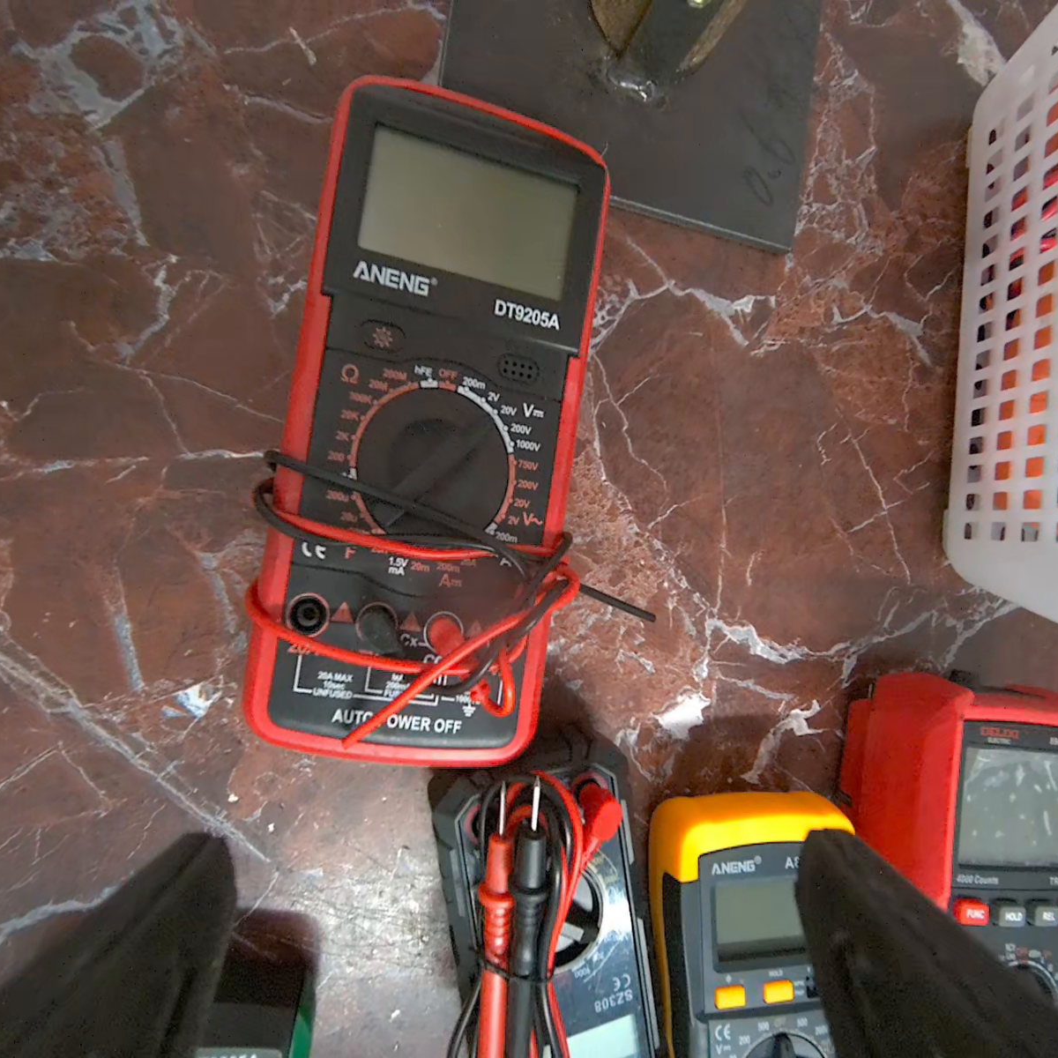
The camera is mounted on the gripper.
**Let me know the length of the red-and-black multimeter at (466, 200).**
Approx. 19 centimeters.

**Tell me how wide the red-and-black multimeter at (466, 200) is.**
Approx. 8 centimeters.

